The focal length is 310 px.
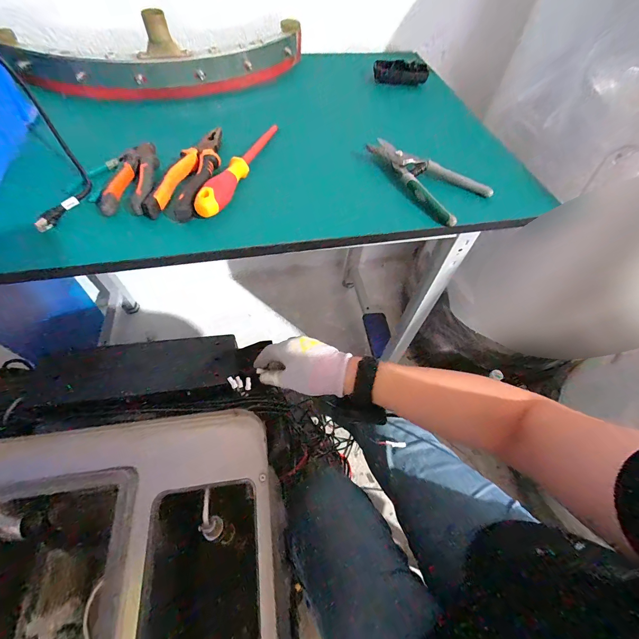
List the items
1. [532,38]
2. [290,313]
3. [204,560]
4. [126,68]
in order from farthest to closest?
[290,313], [532,38], [126,68], [204,560]

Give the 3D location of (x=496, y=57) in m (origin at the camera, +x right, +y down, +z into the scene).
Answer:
(0.440, -0.648, 0.774)

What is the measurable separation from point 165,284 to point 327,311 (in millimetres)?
641

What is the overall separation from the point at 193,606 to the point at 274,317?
0.93m

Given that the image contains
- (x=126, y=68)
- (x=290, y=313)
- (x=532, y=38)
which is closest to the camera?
(x=126, y=68)

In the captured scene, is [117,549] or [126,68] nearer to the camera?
[117,549]

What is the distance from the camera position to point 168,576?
33.0cm

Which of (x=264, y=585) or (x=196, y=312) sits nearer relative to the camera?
(x=264, y=585)

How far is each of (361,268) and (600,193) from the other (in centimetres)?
68.6

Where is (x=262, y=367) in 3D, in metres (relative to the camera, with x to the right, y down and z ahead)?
(-0.084, 0.070, 0.455)

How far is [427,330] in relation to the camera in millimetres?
1021

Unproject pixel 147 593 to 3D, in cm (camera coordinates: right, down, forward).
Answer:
(-17.1, 27.3, 31.1)

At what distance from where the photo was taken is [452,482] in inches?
20.08

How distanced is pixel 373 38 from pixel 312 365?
0.83 metres

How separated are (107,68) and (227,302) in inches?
32.11

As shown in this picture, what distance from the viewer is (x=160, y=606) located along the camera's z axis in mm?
312

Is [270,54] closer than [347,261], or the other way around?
[270,54]

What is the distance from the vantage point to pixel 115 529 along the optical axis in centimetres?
33.1

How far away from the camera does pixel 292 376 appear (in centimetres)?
40.8

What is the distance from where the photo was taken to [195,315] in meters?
1.20

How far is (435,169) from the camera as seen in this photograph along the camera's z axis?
1.514 feet

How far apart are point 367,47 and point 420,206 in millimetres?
599

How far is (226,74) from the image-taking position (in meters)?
0.57
